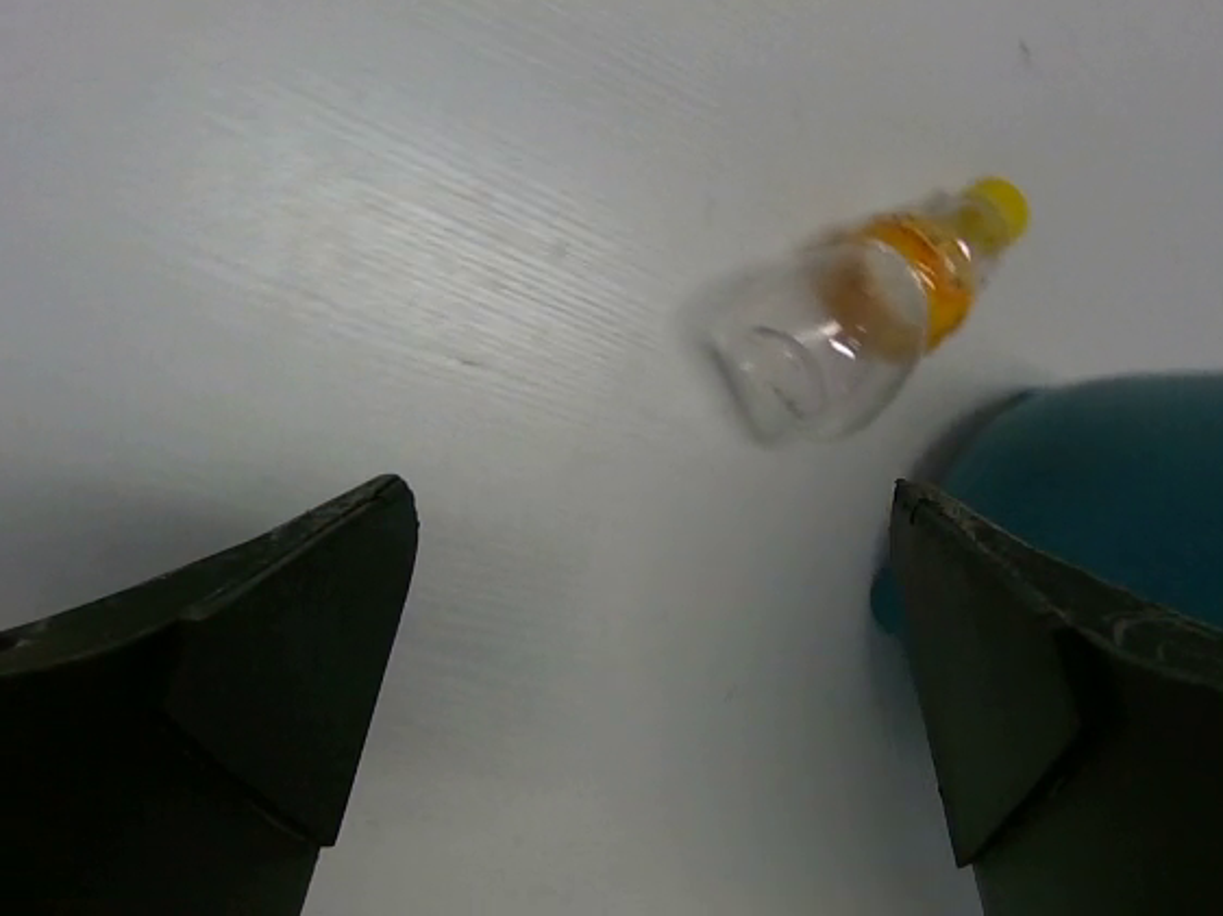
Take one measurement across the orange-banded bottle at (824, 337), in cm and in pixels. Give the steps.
Actual span ≈ 12.7 cm
Endpoints: (727, 384), (1004, 252)
Span in the image = √((1004 - 727)² + (384 - 252)²) = 307 px
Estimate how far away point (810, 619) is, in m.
0.365
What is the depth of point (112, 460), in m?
0.249
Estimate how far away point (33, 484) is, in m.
0.241
